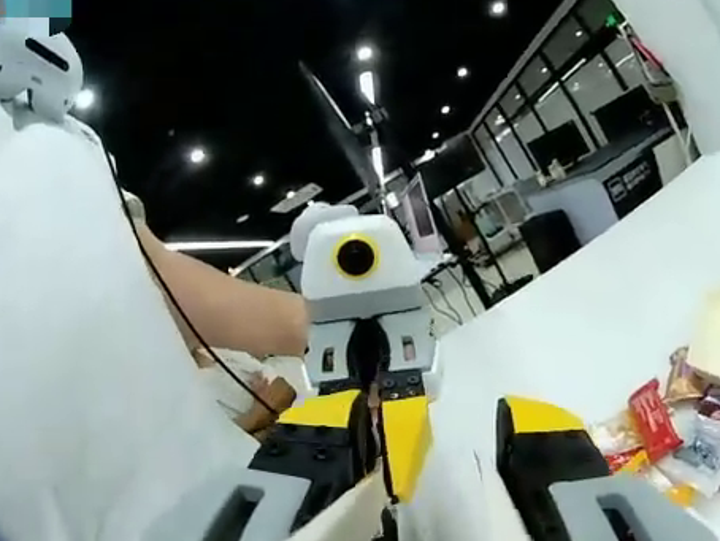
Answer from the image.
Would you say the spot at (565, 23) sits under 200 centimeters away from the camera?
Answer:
no
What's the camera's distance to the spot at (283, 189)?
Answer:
The spot at (283, 189) lies at roughly 529 centimeters from the camera.
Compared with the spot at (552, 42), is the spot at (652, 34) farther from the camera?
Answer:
no
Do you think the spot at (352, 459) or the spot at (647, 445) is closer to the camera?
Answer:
Comparing the spot at (352, 459) and the spot at (647, 445), the smaller distance from the camera belongs to the spot at (352, 459).
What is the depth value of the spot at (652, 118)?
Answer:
The range from the camera to the spot at (652, 118) is 178 centimeters.
